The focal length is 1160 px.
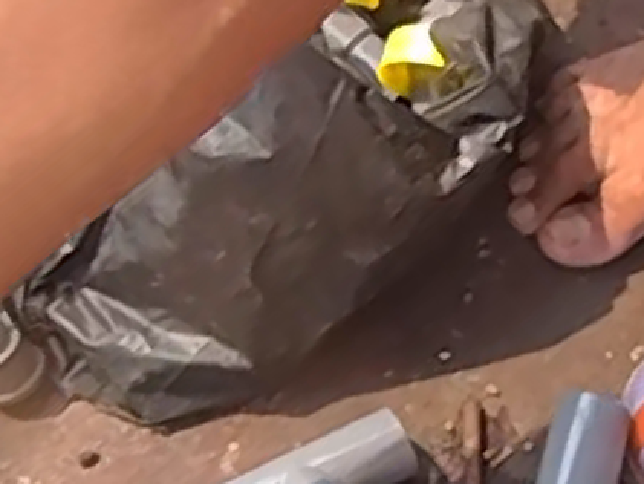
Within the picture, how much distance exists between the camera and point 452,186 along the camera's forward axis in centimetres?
49.2

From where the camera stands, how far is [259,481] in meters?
0.490

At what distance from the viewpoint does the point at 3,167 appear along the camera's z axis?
29.9 cm

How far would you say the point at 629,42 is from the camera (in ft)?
2.061

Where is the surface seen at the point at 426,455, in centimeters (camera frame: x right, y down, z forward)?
(4.7, 9.7, 52.1)

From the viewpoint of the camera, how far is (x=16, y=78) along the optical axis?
292 millimetres

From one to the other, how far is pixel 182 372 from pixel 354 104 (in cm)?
14.3

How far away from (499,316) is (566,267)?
0.043 m

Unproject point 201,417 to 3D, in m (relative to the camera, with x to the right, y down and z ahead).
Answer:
(-0.056, 0.081, 0.530)

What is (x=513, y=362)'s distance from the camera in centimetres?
54.8

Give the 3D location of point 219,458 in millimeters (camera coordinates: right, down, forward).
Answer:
(-47, 99, 522)

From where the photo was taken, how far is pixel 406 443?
1.652 ft

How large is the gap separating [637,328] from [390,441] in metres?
0.140

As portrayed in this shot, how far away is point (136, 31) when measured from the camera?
293mm

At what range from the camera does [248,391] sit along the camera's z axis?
1.745 feet
